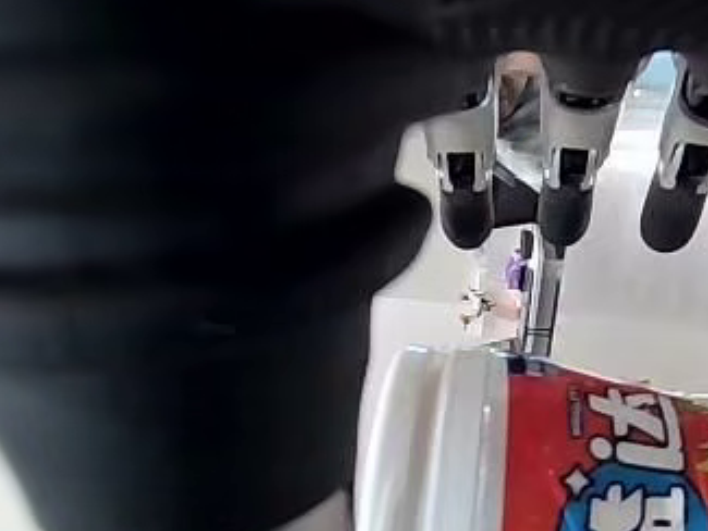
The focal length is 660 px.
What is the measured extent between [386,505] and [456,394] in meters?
0.023

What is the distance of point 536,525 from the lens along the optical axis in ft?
0.344

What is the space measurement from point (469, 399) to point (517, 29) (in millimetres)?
63

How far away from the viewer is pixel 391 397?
121mm

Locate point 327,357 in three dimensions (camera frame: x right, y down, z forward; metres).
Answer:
(-0.002, 0.009, 0.062)

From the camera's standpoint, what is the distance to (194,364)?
0.187 feet

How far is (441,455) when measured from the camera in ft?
0.361

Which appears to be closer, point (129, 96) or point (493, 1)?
point (129, 96)

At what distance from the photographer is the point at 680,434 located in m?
0.114

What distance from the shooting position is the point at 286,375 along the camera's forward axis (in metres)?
0.060

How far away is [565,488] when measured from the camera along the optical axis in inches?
4.21

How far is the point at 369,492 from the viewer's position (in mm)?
111

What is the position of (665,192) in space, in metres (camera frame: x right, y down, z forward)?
(0.074, -0.018, 0.153)

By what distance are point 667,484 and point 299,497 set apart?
0.077m

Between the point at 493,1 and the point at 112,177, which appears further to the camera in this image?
the point at 493,1

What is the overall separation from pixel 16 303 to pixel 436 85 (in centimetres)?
4.0

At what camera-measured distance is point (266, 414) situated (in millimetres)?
60

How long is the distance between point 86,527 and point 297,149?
0.130ft

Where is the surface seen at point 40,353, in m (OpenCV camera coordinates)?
(-0.024, 0.007, 0.056)

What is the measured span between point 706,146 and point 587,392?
58 millimetres
